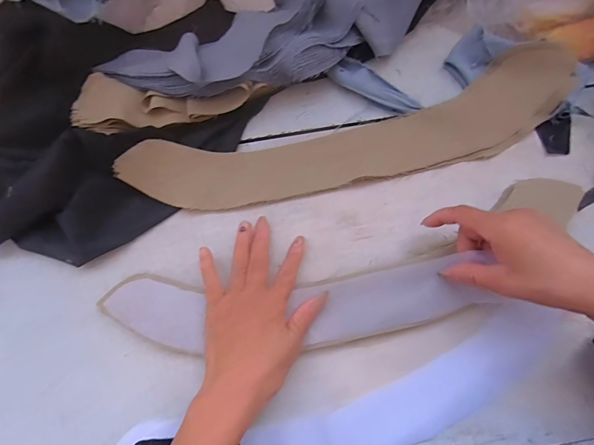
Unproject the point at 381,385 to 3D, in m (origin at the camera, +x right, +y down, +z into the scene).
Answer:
(0.078, 0.150, 0.311)

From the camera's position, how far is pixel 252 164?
0.367 m

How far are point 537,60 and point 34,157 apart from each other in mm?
521

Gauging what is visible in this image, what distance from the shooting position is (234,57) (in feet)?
1.159

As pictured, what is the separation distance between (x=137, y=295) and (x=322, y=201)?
0.203 m

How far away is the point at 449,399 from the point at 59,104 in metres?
0.478

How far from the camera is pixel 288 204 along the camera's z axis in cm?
36.1

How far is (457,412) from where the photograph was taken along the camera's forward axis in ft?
0.996

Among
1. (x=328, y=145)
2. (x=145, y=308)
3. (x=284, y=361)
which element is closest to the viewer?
(x=284, y=361)

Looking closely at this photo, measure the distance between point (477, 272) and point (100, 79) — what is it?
416 millimetres

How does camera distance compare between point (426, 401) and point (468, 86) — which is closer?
point (426, 401)

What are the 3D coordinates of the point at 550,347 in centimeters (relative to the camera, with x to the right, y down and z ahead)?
(24.0, 11.8, 31.6)

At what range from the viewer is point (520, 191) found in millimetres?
335

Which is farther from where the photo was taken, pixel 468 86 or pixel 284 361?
pixel 468 86

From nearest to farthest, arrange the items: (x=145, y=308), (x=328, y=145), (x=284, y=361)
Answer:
(x=284, y=361) < (x=145, y=308) < (x=328, y=145)

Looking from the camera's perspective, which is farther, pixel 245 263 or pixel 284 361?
pixel 245 263

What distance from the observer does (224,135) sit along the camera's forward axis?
37.5 cm

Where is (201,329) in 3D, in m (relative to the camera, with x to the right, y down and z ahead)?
(-0.088, 0.098, 0.318)

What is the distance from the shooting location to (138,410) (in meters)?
0.322

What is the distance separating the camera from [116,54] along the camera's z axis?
39.8cm

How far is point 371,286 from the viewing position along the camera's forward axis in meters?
0.315

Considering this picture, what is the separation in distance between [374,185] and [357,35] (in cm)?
16.2

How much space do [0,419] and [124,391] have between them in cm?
11.5
